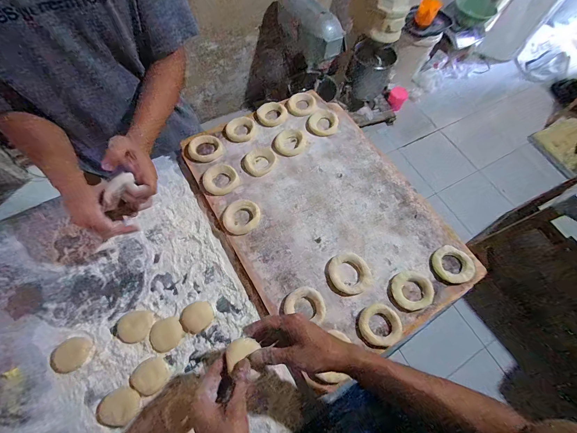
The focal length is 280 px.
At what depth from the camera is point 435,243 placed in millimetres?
592

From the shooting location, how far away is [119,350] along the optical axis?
1.583 feet

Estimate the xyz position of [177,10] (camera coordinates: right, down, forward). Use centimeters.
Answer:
(-22.0, -40.8, 55.2)

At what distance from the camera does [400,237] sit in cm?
59.2

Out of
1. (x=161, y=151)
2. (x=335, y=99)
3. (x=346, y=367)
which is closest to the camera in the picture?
(x=346, y=367)

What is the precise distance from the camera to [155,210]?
60.4cm

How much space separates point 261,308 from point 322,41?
53.17 inches

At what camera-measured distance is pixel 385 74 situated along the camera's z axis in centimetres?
173.7

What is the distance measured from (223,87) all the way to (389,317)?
1632mm

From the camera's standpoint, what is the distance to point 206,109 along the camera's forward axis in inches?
68.74

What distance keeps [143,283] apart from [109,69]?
1.387 ft

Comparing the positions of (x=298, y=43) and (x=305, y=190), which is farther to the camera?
(x=298, y=43)

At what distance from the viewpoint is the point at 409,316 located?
1.721ft

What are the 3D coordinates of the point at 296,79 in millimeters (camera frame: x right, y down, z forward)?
(48, -808, 1640)

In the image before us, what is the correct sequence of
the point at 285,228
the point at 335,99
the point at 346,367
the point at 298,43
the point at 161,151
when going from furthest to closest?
1. the point at 335,99
2. the point at 298,43
3. the point at 161,151
4. the point at 285,228
5. the point at 346,367

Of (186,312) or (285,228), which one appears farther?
(285,228)

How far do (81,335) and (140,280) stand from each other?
0.125 meters

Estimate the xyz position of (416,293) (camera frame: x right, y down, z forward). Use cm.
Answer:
(24.9, 15.0, 54.1)

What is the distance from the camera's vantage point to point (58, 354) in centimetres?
47.5

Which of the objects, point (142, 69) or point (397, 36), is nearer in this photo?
point (142, 69)

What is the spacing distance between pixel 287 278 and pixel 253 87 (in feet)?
5.128

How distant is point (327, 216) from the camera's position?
1.978 ft

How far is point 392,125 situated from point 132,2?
1.843 meters
